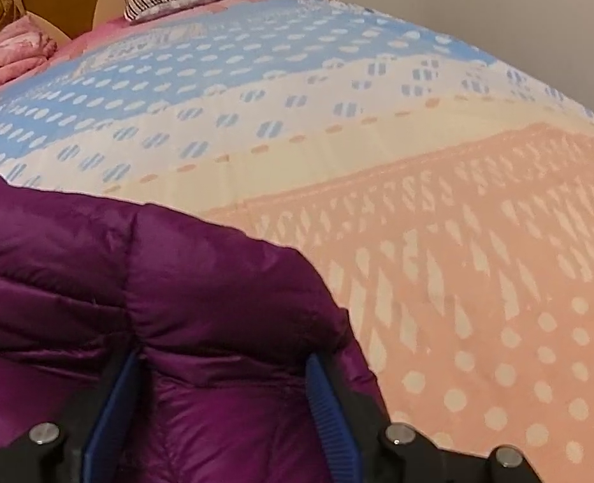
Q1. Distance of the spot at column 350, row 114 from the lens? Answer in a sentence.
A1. From where the picture was taken, the spot at column 350, row 114 is about 32.6 cm away.

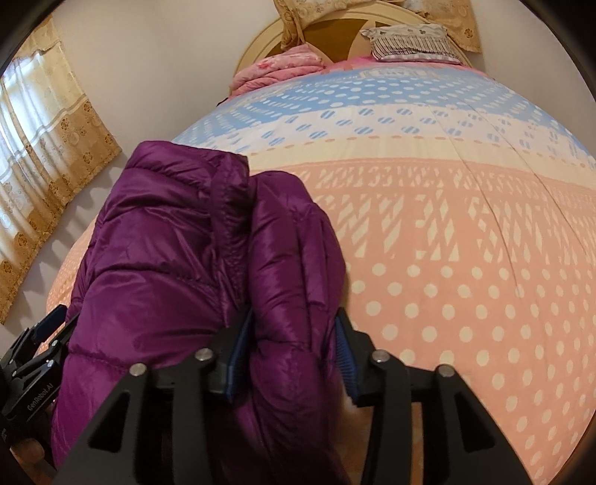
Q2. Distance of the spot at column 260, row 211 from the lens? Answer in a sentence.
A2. From where the picture was taken, the spot at column 260, row 211 is about 12.0 cm away.

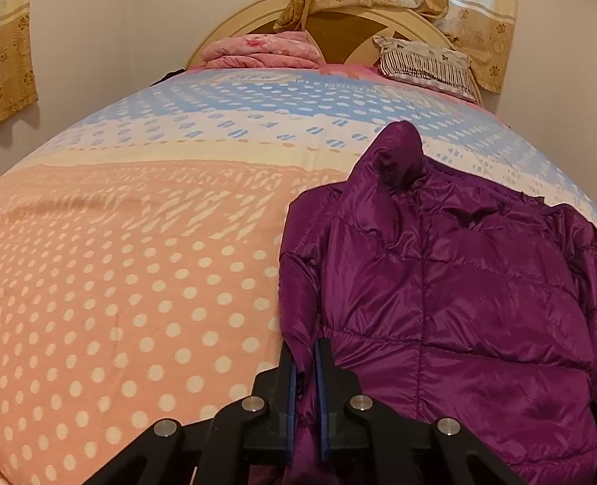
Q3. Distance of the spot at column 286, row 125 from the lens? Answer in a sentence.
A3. From where the picture was taken, the spot at column 286, row 125 is about 43.3 cm away.

